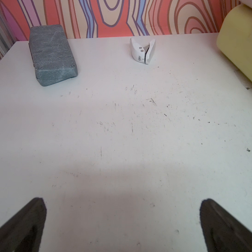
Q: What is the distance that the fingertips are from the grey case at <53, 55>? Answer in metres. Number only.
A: 0.272
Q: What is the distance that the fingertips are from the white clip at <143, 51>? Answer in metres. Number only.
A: 0.260
